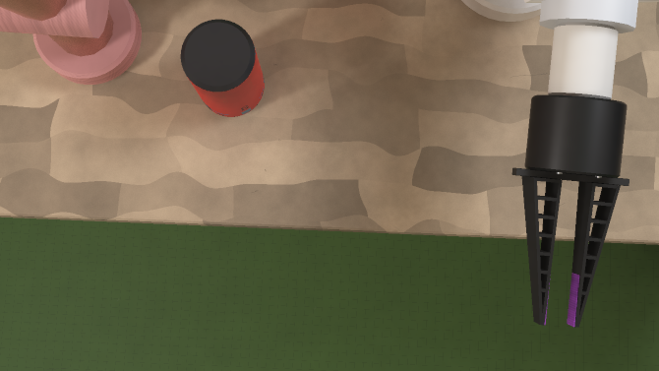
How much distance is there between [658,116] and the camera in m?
0.918

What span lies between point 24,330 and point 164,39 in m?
0.831

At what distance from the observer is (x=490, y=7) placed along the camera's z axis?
0.899m

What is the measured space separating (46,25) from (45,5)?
0.156 feet

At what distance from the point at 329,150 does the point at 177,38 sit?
0.192 m

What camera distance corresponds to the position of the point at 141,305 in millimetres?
1573

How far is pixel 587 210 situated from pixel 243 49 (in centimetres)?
32.4

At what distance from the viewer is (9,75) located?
92.3 cm

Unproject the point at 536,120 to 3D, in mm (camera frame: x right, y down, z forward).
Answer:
(166, -52, 727)

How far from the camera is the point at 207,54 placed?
80.1 cm

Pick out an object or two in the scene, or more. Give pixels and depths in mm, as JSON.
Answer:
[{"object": "can", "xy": [223, 67], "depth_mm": 799}]

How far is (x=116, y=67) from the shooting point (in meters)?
0.895

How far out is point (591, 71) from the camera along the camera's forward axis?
713mm

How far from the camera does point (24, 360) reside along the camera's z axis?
1.562 meters

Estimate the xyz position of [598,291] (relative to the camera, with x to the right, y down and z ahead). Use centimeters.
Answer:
(46.6, 18.4, 157.5)
